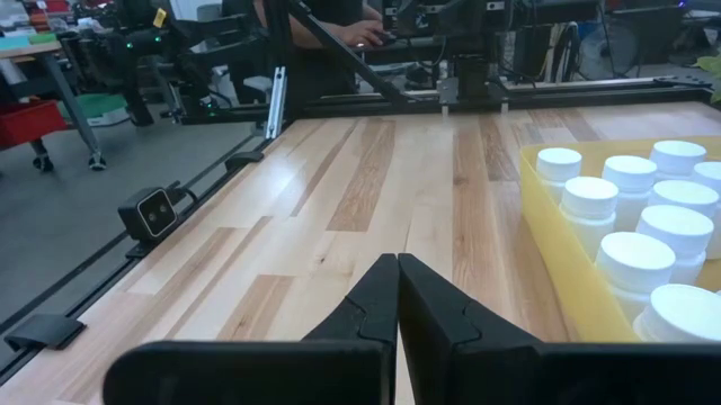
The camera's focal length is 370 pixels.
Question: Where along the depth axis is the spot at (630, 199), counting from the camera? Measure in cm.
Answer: Approximately 29 cm

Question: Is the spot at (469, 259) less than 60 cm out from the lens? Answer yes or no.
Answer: Yes

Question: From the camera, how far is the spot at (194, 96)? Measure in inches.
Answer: Approximately 32 in

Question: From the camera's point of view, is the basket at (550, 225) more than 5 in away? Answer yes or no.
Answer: Yes

